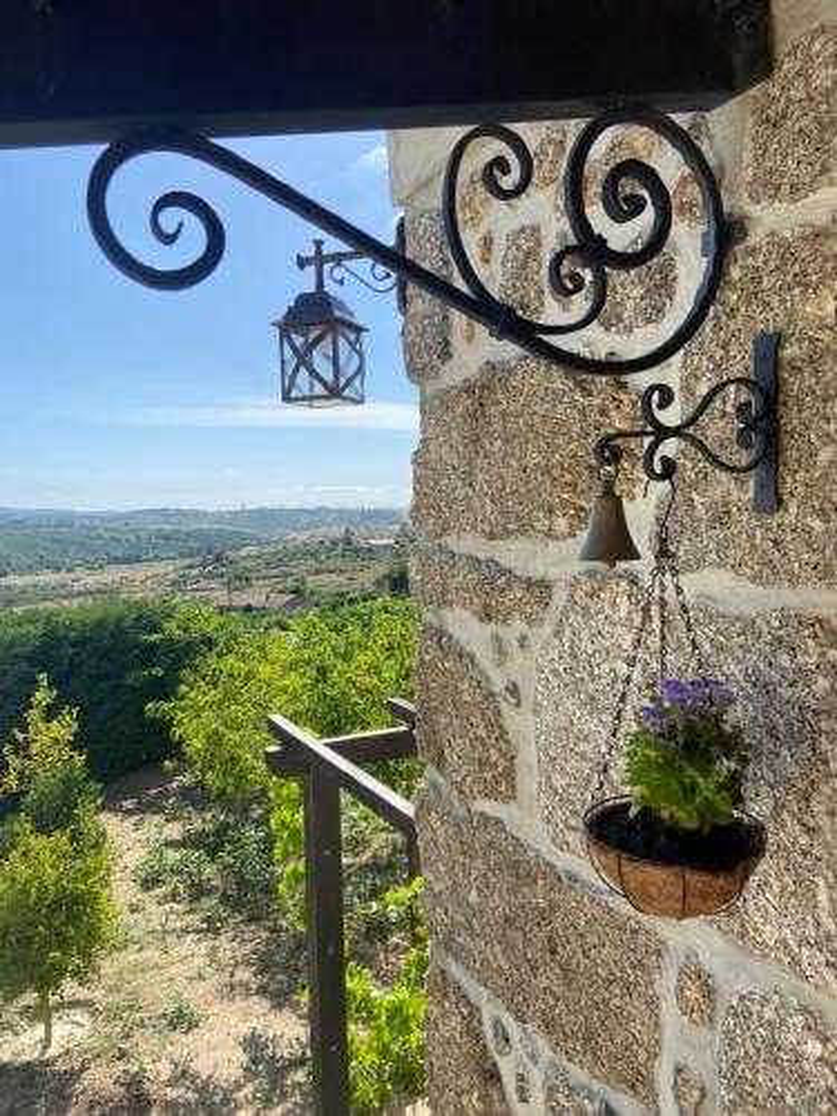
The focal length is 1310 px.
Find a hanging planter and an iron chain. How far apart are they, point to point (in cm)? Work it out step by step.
Hanging planter: pixel (675, 782), depth ≈ 171.1 cm
Iron chain: pixel (632, 659), depth ≈ 191.3 cm
Gap across the image ≈ 14.6 cm
Depth gap = 191.3 - 171.1 = 20.2 cm
Distance = sqrt(gap across the image^2 + depth gap^2) = sqrt(14.6^2 + 20.2^2) = 24.9 cm
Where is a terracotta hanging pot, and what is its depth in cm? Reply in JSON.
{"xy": [672, 860], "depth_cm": 171.1}
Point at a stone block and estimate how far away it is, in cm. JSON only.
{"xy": [543, 945], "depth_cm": 228.1}
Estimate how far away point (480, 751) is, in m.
2.499
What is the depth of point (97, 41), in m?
1.511
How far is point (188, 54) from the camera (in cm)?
153.1
